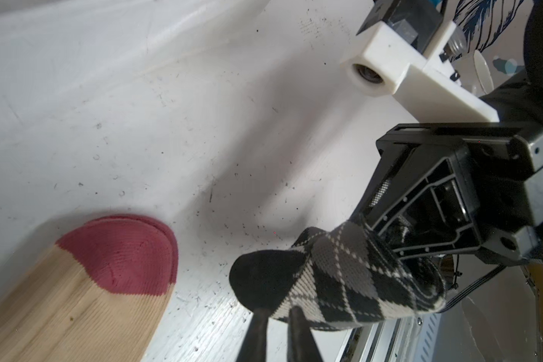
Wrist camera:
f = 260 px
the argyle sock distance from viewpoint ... 13.1 cm
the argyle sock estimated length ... 11.2 cm
